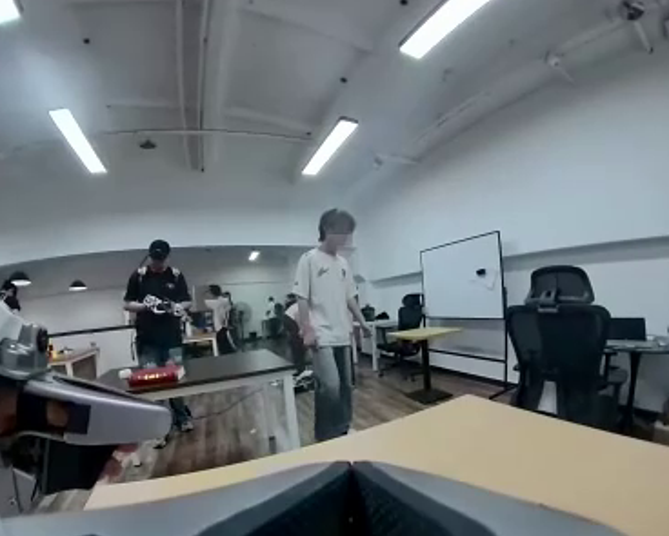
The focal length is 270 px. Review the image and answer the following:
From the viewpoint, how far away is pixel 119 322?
379.6 centimetres

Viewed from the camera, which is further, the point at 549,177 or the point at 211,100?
the point at 211,100

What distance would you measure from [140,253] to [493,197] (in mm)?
4988

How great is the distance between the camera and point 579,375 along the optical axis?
0.903 meters

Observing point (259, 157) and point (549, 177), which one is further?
point (259, 157)

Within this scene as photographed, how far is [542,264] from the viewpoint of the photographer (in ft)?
7.385

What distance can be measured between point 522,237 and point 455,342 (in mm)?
1522

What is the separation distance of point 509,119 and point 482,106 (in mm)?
328

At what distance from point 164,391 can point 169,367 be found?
21.3 centimetres

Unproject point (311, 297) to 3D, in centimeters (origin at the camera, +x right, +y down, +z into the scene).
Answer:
(-14.7, 18.4, 177.0)

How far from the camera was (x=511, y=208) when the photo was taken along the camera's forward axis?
8.315 feet

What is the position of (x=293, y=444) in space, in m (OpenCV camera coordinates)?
(-0.252, 0.997, 1.356)

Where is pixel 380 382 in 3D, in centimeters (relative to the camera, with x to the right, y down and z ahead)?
(60.6, 148.7, 333.3)

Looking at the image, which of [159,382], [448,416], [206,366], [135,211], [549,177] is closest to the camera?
[448,416]

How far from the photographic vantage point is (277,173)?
15.606 feet

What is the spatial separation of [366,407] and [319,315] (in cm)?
140.5

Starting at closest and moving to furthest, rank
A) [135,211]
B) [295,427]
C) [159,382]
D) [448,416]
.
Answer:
[448,416]
[159,382]
[295,427]
[135,211]

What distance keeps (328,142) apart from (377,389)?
9.445 feet

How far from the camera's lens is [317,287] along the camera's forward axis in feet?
5.817

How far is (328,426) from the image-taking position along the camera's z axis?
167.5cm

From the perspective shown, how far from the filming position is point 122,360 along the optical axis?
3368mm

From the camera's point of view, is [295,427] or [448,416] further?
[295,427]

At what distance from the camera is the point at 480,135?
2.869 m
